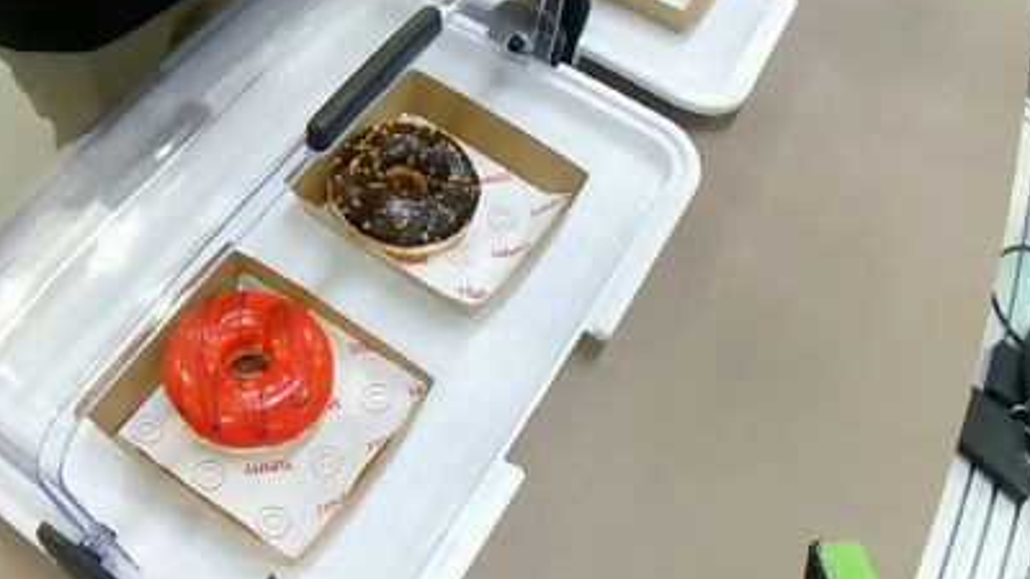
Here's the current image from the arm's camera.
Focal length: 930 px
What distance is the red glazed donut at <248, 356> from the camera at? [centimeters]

approx. 49.6 cm

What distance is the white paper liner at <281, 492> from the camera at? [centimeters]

approx. 48.4 cm

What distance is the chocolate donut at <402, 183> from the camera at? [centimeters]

approx. 56.8 cm

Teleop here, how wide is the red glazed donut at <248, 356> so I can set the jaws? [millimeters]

approx. 91 mm

